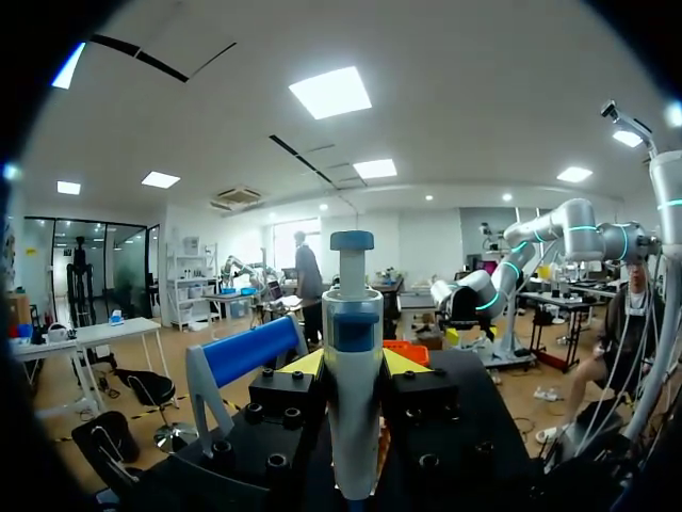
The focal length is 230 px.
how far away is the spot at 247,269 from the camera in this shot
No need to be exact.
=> The spot at 247,269 sits about 283 centimetres away.
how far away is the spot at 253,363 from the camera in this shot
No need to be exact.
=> The spot at 253,363 sits about 35 centimetres away.
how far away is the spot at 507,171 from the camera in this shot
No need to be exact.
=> The spot at 507,171 sits about 291 centimetres away.
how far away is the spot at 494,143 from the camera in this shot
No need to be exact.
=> The spot at 494,143 sits about 218 centimetres away.
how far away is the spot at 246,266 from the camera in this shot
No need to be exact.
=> The spot at 246,266 sits about 284 centimetres away.
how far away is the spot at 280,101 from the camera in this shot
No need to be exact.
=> The spot at 280,101 sits about 159 centimetres away.
